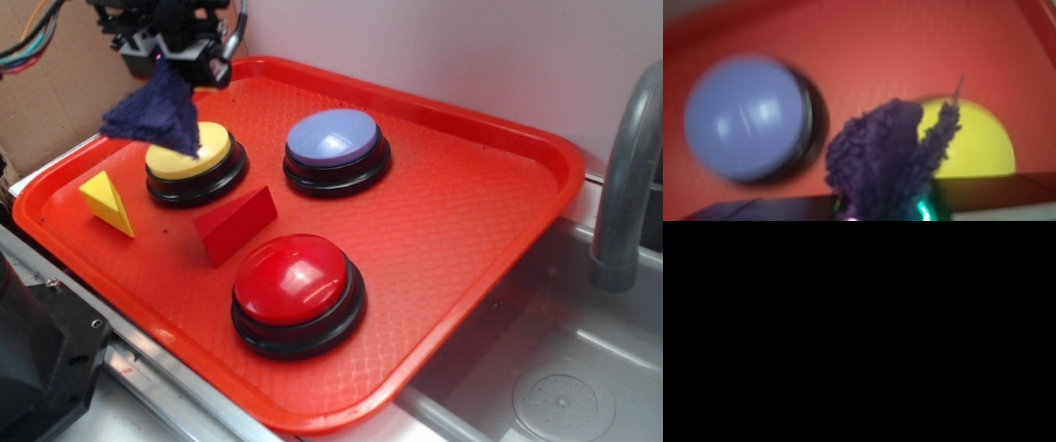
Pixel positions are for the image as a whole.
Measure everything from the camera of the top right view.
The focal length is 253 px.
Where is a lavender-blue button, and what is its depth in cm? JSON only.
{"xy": [746, 117], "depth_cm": 14.3}
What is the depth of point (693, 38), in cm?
18.1
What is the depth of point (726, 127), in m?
0.142
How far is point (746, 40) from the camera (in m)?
0.185
